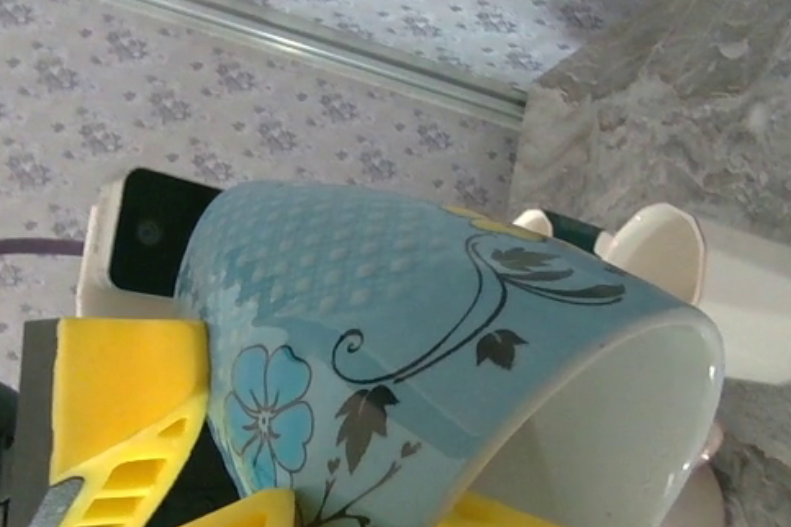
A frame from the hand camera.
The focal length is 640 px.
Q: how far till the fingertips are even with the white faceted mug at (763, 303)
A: Looks like 195 mm.
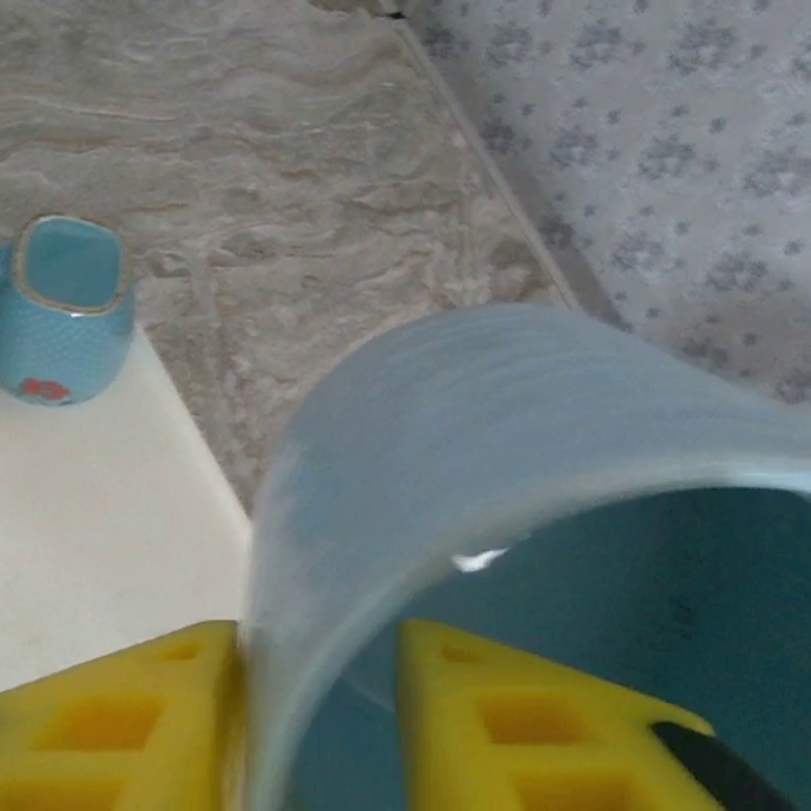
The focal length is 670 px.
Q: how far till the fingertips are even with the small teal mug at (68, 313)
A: Looks like 215 mm.
